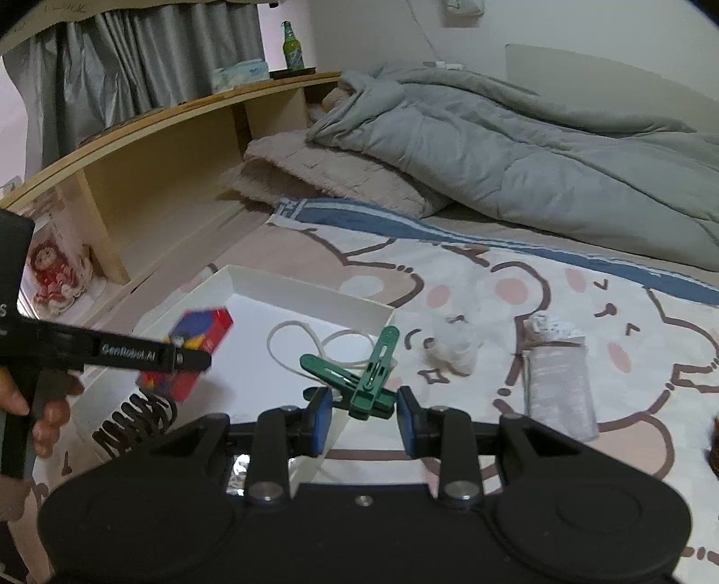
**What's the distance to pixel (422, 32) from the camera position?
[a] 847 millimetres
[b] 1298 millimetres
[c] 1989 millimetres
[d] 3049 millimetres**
a

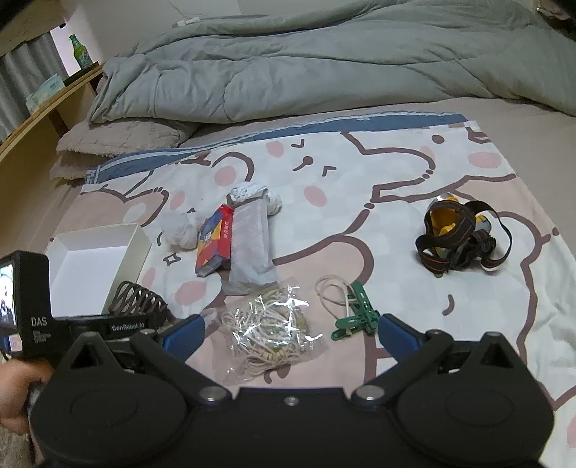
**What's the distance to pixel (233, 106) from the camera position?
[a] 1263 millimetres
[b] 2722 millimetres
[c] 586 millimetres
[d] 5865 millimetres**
c

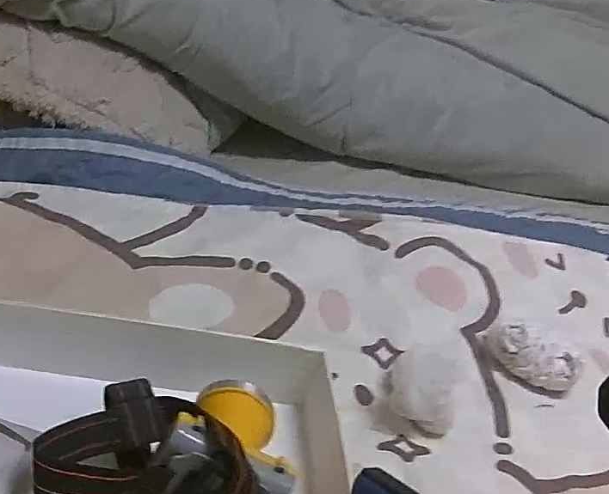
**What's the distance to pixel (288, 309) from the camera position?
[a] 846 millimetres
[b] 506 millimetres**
b

